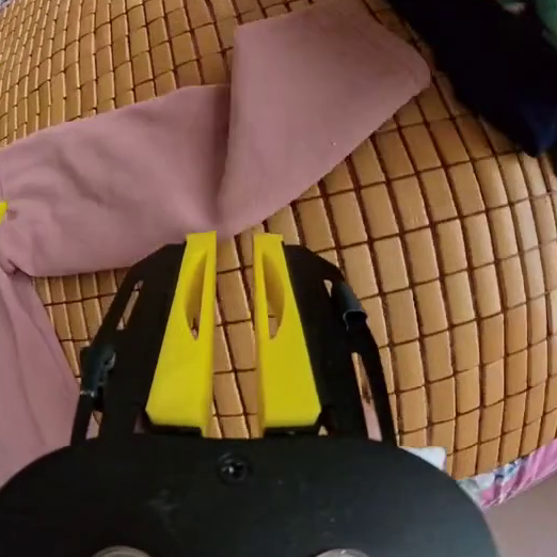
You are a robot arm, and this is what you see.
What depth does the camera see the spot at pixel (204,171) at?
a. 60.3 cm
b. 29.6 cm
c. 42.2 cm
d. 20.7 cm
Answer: d
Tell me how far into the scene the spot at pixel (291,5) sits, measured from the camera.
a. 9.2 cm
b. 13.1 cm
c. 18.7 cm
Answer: c
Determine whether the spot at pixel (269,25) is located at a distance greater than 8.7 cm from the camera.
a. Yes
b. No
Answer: a
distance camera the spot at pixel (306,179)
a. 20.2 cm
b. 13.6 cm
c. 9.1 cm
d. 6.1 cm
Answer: a
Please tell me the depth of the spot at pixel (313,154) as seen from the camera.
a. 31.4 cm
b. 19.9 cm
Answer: b
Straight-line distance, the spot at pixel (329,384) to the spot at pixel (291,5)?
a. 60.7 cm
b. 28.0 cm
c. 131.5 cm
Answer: b
